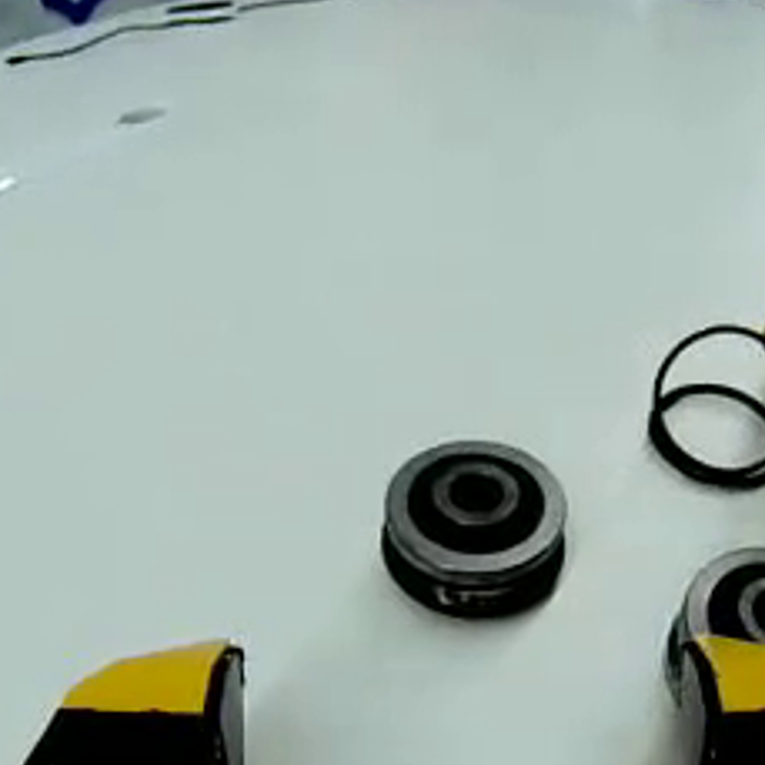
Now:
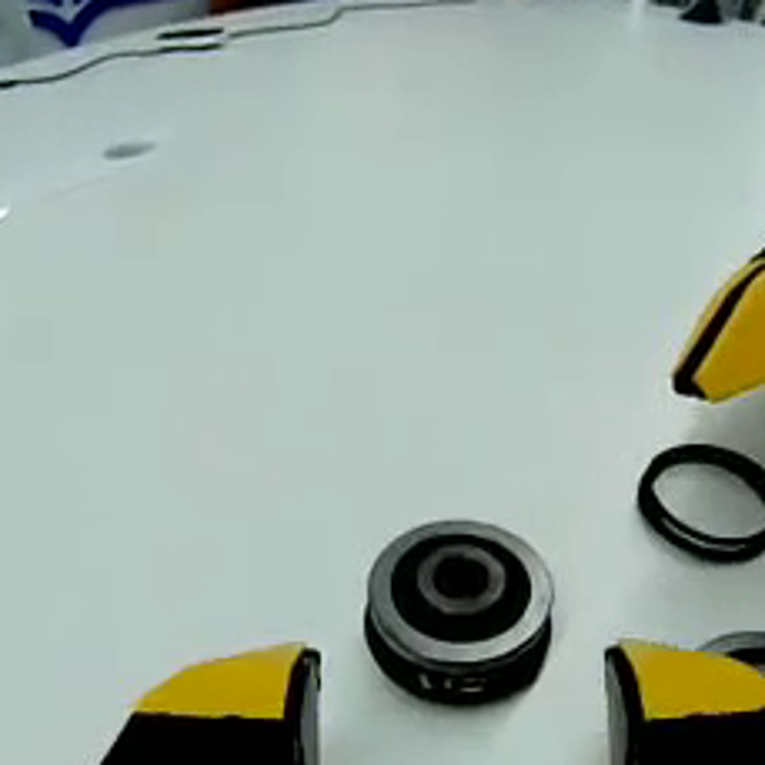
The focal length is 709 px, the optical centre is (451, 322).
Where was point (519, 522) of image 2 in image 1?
[532, 445]
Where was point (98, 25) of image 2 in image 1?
[106, 4]
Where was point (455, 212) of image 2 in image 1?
[466, 167]
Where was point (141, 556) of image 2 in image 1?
[158, 488]
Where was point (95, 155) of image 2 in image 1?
[106, 125]
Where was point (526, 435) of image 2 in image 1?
[538, 371]
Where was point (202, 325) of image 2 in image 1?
[217, 274]
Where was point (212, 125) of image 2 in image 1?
[223, 91]
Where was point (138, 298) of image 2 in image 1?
[154, 251]
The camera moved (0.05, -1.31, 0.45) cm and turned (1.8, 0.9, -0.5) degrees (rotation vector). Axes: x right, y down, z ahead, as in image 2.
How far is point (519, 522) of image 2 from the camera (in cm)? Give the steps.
Same point in image 1: (532, 445)
Lens distortion: small
With the camera's turn undone = (532, 445) rotated by (-1.8, -0.9, 0.5) degrees = (520, 469)
Shift in y = 469 − 522 = -53 px
Pixels from centre = 469 − 322 = 147 px
Depth = (focal length × move down − pixels from centre × move ahead) ÷ shift = (709 × (-1.31) − 147 × 0.45) ÷ (-53) = (-928.79 − 66.15) ÷ (-53) = -994.94 ÷ (-53) = 18.8 cm
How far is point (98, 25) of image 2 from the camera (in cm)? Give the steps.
Same point in image 1: (106, 4)
Lens distortion: too large to triangulate
Estimated depth ≈ 204.1 cm
